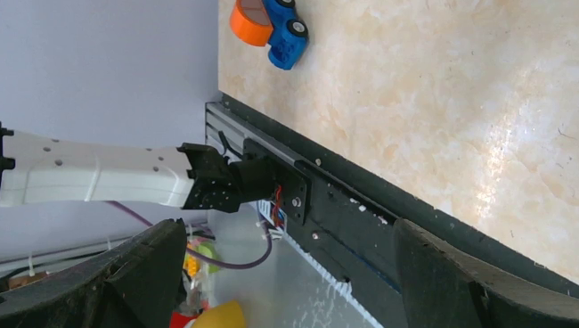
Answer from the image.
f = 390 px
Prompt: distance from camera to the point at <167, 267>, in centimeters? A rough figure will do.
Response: It's about 13 centimeters away.

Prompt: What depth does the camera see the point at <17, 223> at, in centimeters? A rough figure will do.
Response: Roughly 73 centimeters from the viewpoint.

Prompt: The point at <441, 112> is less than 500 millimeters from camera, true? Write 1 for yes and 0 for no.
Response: 1

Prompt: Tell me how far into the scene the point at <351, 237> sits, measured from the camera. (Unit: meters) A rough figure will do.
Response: 0.45 meters from the camera.

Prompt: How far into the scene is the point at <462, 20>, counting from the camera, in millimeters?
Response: It's roughly 296 millimeters from the lens.

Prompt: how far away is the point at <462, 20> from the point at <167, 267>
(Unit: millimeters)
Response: They're about 283 millimeters apart.

